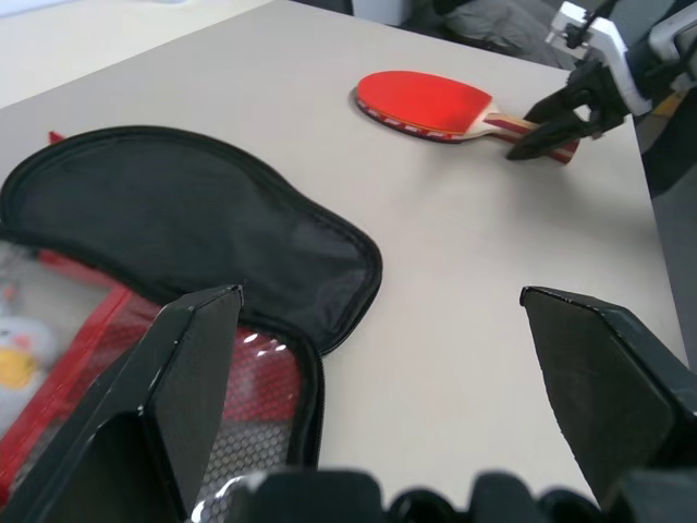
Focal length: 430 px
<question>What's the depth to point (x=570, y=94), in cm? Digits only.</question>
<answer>39.2</answer>
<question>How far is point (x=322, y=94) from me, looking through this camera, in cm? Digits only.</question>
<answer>46.9</answer>
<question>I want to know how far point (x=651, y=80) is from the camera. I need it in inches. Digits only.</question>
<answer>13.5</answer>
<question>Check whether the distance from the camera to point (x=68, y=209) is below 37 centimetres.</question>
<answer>yep</answer>
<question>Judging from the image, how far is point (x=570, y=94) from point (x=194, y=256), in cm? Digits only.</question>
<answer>35.7</answer>
